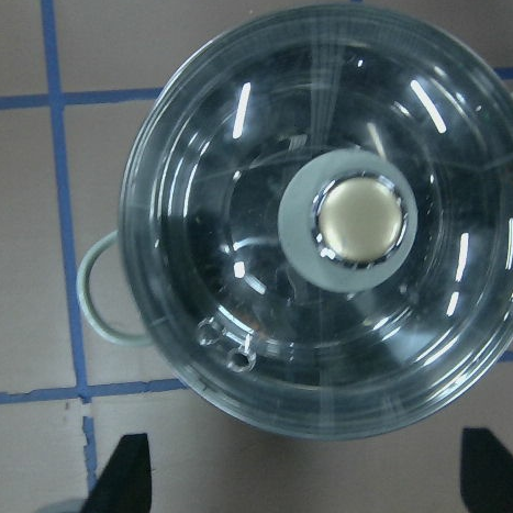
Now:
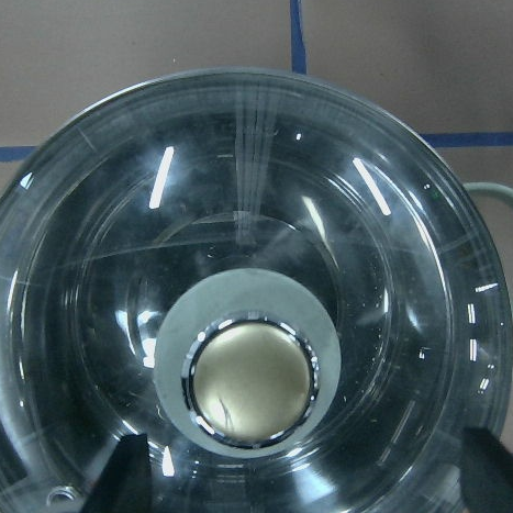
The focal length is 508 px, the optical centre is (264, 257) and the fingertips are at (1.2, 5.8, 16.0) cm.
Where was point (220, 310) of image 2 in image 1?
[331, 172]
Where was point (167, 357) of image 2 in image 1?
[291, 215]
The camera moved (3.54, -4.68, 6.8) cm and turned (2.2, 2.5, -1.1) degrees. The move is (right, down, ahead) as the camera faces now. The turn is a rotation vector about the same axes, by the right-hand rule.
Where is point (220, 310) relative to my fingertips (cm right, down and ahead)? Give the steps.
Match in image 1: (331, 172)
Lens distortion: small
With the camera's turn undone = (331, 172) rotated by (-2.2, -2.5, 1.1) degrees = (310, 193)
Shift in y = 193 - 310 = -117 px
Pixels from centre = 193 - 257 = -64 px
Depth = (focal length × move down - pixels from centre × move ahead) / shift = (508 × (-4.68) - (-64) × 6.8) / (-117) = (-2377.44 - (-435.2)) / (-117) = -1942.24 / (-117) = 16.6 cm
Right of the camera = (x - centre x) × depth / focal length = (220 - 264) × 16.6 / 508 = -1.4 cm
Down from the camera = (y - centre y) × depth / focal length = (310 - 257) × 16.6 / 508 = 1.7 cm
Offset = (right, down, depth) - fingertips = (-1.4, 1.7, 16.6) - (1.2, 5.8, 16.0) = (-2.6, -4.1, 0.6) cm
Between the fingers? no
